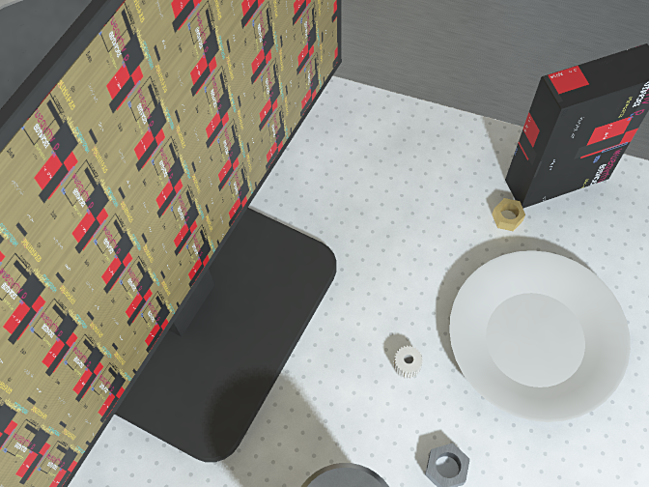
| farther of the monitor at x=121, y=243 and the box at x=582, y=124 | the box |
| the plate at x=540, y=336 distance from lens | 720 millimeters |
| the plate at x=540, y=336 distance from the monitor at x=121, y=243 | 385 millimeters |
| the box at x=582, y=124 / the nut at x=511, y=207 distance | 129 millimeters |
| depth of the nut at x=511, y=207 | 772 millimeters |
